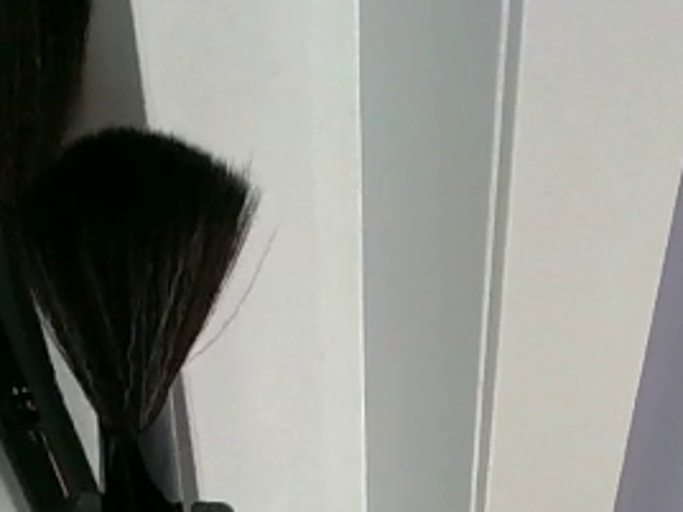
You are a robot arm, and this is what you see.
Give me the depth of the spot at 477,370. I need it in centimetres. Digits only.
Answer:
23.5
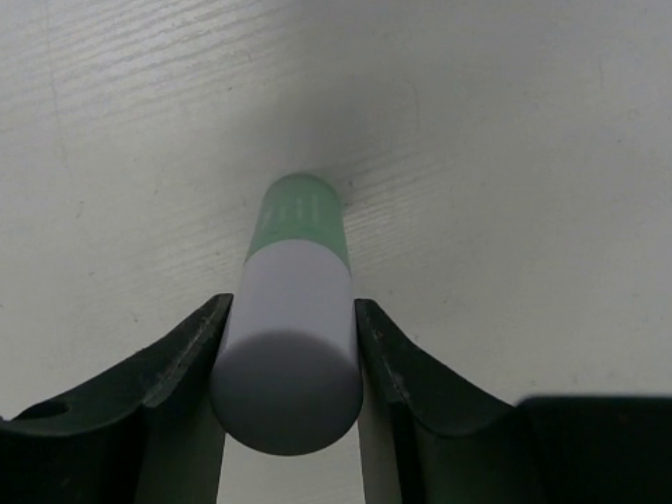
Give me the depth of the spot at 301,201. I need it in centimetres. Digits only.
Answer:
17.5
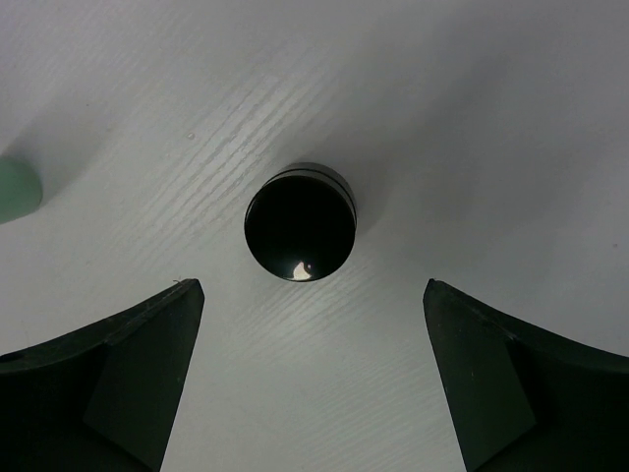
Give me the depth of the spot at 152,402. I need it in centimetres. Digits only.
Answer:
10.5
